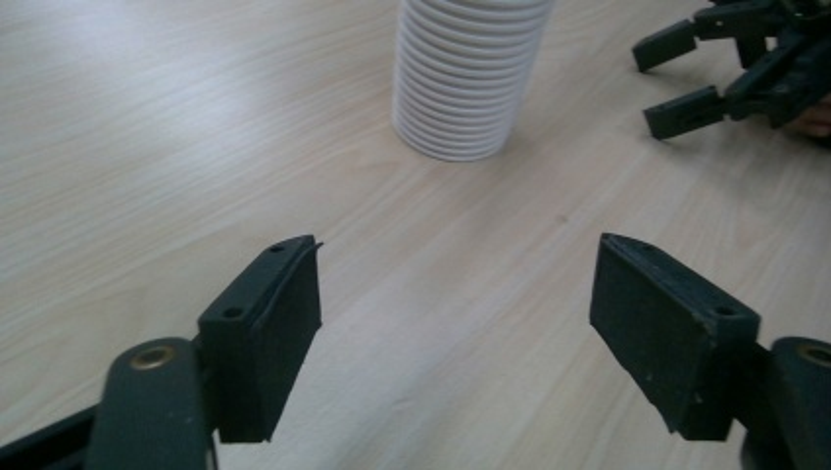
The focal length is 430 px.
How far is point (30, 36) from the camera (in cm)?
27.0
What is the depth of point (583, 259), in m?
0.211
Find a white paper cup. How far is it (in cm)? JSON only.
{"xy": [469, 40], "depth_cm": 18.9}
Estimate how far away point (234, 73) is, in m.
0.271
